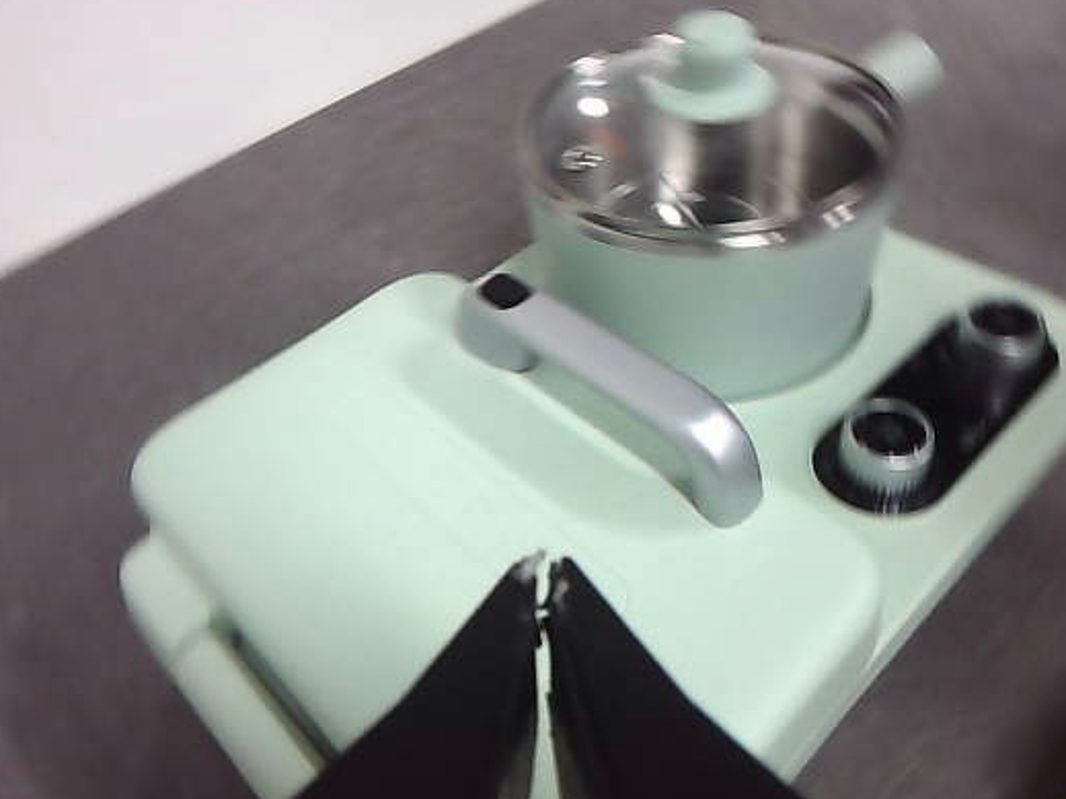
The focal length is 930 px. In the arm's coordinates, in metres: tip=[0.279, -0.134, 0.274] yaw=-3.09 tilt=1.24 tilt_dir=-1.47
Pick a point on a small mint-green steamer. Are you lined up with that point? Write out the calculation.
Small mint-green steamer: at (713, 265)
Where the gripper would land if it went straight down: below the image
Gap right in the image ~ 0.049 m
Gap up in the image ~ 0.214 m
Image right, in the arm's axes = (cos(yaw), sin(yaw)) = (cos(-3.09), sin(-3.09)) = (-0.999, -0.052)
Image up, in the arm's axes = (-sin(yaw), cos(yaw)) = (0.052, -0.999)
Move = gap right * image right + gap up * image up = 0.049 * (-0.999, -0.052) + 0.214 * (0.052, -0.999) = (-0.038, -0.216) m
Goal = tip + move = (0.279, -0.134) + (-0.038, -0.216) = (0.241, -0.350) m
Distance to move = sqrt((-0.038)**2 + (-0.216)**2) = 0.219 m
Lined up (within 0.02 m)? 0.219 >= 0.02, so no
